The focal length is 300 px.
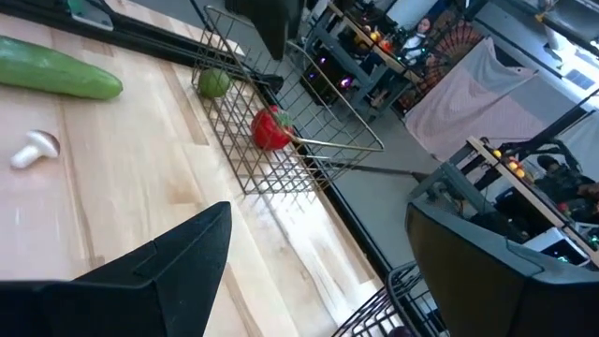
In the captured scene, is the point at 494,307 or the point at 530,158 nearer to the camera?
the point at 494,307

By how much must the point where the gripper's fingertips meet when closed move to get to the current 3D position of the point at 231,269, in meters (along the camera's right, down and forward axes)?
(-0.079, 0.087, 0.203)

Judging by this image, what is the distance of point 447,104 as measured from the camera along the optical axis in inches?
171.70

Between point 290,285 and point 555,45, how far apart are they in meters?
4.894

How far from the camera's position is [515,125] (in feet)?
12.449

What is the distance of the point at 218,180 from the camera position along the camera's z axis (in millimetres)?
391

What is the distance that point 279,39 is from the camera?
330 millimetres

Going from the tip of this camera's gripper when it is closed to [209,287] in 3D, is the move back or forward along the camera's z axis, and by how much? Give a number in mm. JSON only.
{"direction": "back", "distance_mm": 23}

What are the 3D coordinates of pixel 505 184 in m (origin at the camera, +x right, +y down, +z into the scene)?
(1.607, 0.146, 2.339)

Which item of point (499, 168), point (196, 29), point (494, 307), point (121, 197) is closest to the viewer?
point (494, 307)

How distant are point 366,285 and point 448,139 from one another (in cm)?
448.1

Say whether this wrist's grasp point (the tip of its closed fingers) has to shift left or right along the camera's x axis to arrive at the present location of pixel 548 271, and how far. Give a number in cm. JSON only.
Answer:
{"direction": "right", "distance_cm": 3.9}

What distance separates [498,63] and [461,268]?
4838mm

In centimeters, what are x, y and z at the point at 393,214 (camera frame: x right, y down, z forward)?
(81.5, 41.8, 260.9)

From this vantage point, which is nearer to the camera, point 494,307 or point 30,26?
point 494,307

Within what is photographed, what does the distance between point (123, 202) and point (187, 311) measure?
260mm

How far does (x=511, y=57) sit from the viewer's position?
3.914m

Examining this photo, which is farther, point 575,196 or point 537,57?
point 537,57

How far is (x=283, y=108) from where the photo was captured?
628mm

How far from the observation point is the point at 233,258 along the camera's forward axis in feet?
1.058

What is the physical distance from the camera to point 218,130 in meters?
0.466

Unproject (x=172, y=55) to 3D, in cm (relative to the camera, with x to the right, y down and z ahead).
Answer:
(-21.6, -19.0, 52.2)

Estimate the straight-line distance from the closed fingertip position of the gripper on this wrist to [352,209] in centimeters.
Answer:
40.4

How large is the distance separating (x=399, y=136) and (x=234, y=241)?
445.7 cm

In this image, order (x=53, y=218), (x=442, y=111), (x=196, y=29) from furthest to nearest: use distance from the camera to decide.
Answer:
(x=442, y=111) > (x=196, y=29) > (x=53, y=218)

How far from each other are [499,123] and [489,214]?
2226 mm

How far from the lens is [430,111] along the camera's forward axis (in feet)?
14.855
